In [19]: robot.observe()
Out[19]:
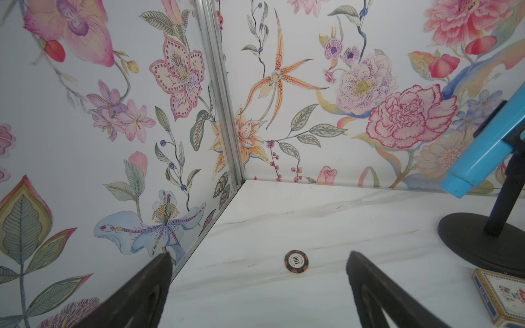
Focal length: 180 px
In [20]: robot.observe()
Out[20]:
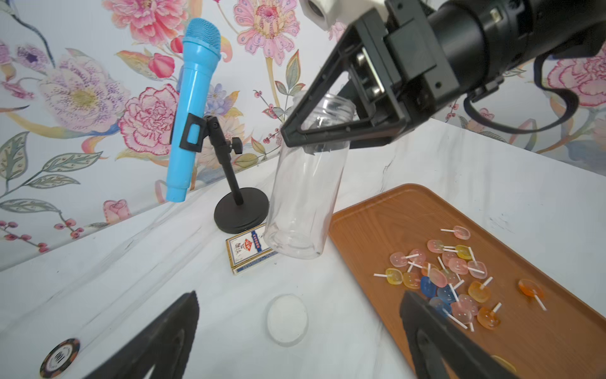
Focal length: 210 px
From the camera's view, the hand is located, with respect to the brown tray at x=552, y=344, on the left.
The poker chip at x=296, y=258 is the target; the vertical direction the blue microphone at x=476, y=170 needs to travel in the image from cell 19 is down.
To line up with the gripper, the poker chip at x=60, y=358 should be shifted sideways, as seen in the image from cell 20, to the right.
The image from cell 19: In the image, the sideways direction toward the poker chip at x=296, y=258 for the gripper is right.
